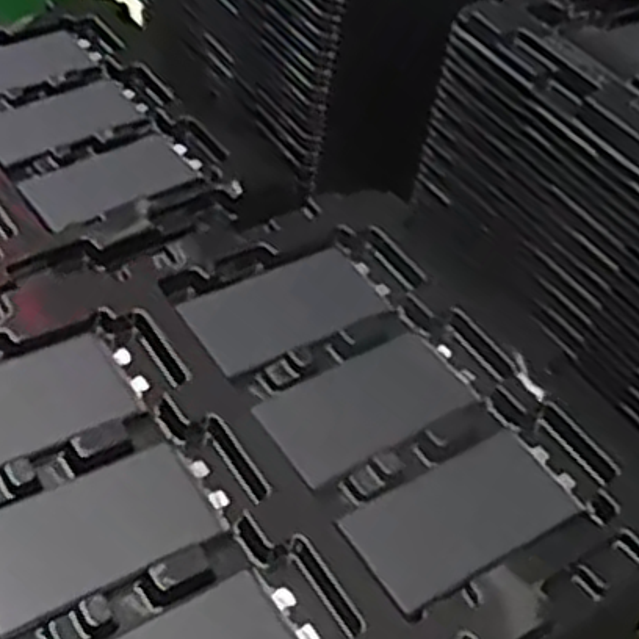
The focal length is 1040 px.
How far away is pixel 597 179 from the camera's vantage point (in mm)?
433

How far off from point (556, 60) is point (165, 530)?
0.828 feet

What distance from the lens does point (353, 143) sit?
0.727 m

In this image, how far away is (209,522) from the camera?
0.365m

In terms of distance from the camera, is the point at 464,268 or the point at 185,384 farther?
the point at 464,268

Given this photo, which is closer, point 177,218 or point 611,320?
point 611,320

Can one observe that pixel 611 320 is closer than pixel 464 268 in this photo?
Yes

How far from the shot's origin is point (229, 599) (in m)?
0.348

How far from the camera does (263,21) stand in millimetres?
584

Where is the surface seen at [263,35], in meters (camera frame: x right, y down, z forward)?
(-0.031, -0.160, 0.591)

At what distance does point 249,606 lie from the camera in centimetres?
34.8

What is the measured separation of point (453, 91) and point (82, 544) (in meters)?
0.268

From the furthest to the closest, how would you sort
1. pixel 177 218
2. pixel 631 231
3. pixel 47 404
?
pixel 177 218
pixel 631 231
pixel 47 404

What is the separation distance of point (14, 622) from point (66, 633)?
0.056ft

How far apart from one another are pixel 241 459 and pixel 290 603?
5.7cm

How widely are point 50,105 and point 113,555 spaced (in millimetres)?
308

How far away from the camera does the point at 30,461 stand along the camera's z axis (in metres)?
0.367

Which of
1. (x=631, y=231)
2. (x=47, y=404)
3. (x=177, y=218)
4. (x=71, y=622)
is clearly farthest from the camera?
(x=177, y=218)

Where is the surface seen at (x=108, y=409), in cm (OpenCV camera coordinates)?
(-7.9, 3.4, 38.9)

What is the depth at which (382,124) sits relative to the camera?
2.341 feet

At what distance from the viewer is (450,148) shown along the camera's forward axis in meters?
0.505

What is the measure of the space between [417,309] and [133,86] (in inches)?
9.55

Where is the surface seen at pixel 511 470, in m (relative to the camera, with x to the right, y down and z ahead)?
(0.073, 0.057, 0.396)
